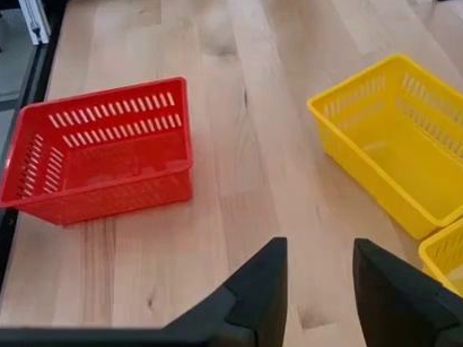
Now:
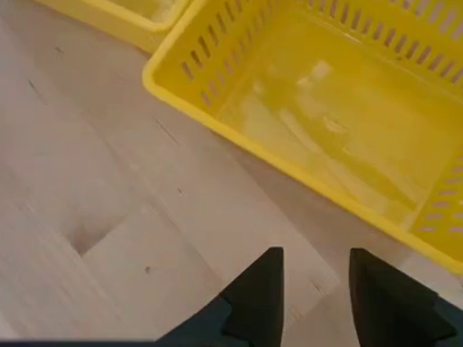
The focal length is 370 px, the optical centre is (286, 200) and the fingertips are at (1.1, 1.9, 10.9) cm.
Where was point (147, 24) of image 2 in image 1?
[433, 220]
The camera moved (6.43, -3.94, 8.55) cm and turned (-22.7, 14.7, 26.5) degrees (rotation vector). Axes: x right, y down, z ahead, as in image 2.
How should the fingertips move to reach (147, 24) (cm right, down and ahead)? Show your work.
In image 1: (433, 220)
Lens distortion: small
Corrected for the turn = (433, 220) rotated by (22.7, -14.7, -26.5) degrees = (300, 27)
Parallax in x = 300 - 147 = 153 px
Pixels from centre = 300 - 286 = 14 px
Depth = (focal length · move right - pixels from centre · move ahead) / parallax = (370 · 6.43 - 14 · 8.55) / 153 = (2379.1 - 119.7) / 153 = 2259.4 / 153 = 14.8 cm
Right of the camera = (x - centre x) · depth / focal length = (147 - 286) · 14.8 / 370 = -5.6 cm
Down from the camera = (y - centre y) · depth / focal length = (24 - 200) · 14.8 / 370 = -7.0 cm
From the fingertips = (right, down, depth) - fingertips = (-5.6, -7.0, 14.8) - (1.1, 1.9, 10.9) = (-6.7, -8.9, 3.9) cm
Between the fingers? no
